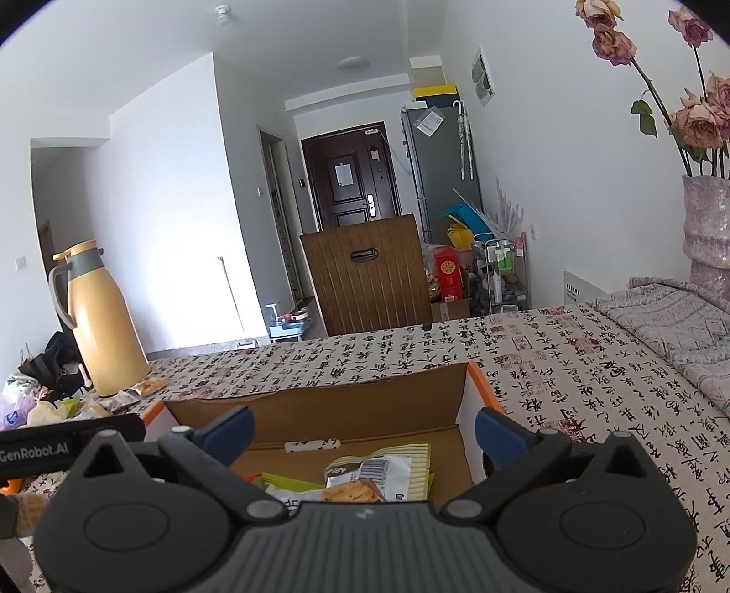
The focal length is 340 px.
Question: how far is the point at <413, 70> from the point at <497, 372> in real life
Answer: Roughly 363.6 centimeters in a straight line.

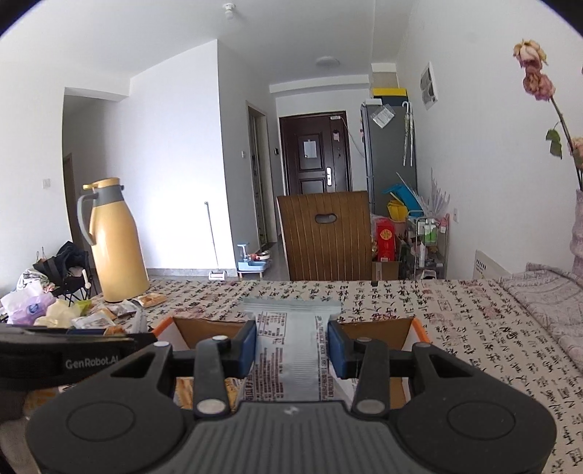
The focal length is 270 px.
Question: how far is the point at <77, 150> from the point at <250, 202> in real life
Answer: Roughly 289.7 centimeters in a straight line.

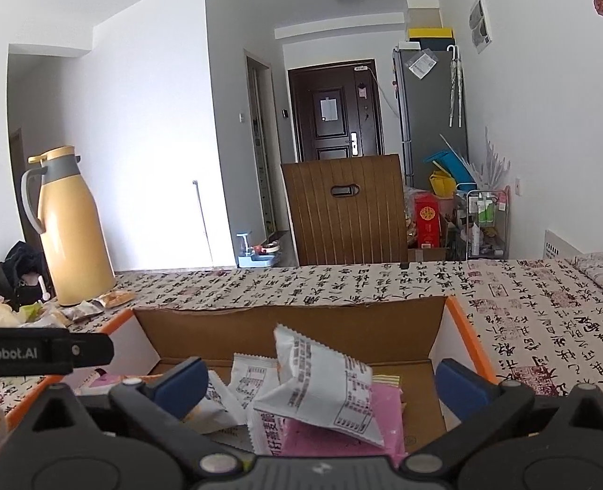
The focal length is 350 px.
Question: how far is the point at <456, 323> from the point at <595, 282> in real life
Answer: Roughly 34.5 centimeters in a straight line.

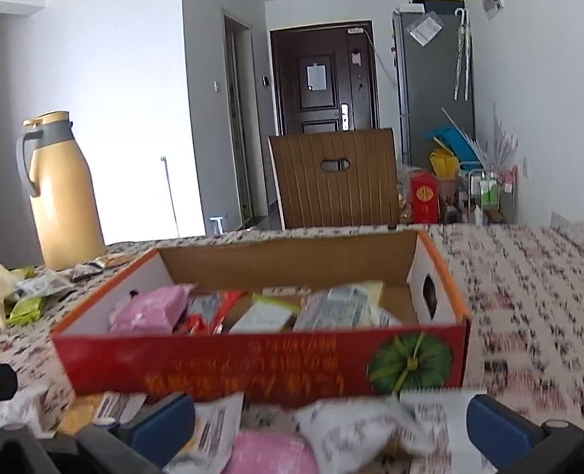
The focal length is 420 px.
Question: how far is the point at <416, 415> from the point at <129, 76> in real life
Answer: Roughly 309.1 centimeters in a straight line.

